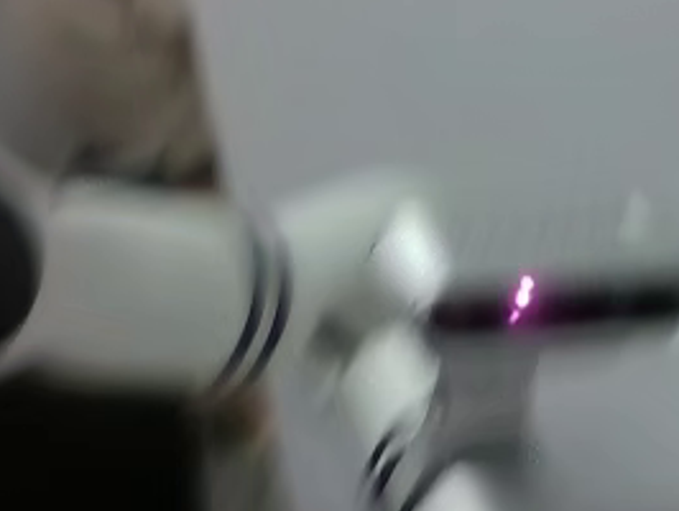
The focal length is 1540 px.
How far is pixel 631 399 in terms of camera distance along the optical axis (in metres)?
0.805

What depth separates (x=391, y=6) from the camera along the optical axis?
746mm

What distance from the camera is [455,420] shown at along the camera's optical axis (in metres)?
0.539

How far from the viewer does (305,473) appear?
0.841m

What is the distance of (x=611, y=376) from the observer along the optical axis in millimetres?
803

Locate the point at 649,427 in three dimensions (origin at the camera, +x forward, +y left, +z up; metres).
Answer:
(0.810, -0.165, -0.092)

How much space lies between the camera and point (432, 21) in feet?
2.446

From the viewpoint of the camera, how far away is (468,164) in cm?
77.0

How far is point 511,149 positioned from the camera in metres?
0.764

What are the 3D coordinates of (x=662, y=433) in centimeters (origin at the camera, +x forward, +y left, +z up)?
(81.0, -17.1, -9.5)

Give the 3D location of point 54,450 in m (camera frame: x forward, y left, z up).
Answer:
(0.882, 0.158, -0.109)

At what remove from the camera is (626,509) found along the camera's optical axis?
32.60 inches
